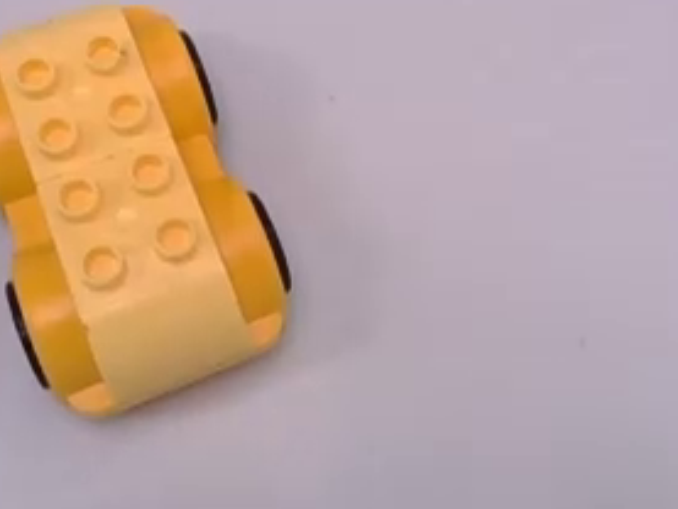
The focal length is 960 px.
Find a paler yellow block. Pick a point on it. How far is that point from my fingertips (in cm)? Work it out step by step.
Where the fingertips would meet: pixel (325, 485), depth ≈ 9.5 cm
Paler yellow block: pixel (150, 270), depth ≈ 20.0 cm
Forward = object depth - fingertip depth = 20.0 - 9.5 = 10.5 cm
Right of the fingertips ≈ -3.6 cm
Down from the fingertips ≈ -0.6 cm
Straight-line distance = sqrt(forward^2 + right^2 + down^2) = sqrt(10.5^2 + (-3.6)^2 + (-0.6)^2) = 11.1 cm
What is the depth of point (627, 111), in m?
0.267
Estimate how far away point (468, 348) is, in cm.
23.7
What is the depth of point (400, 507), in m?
0.220
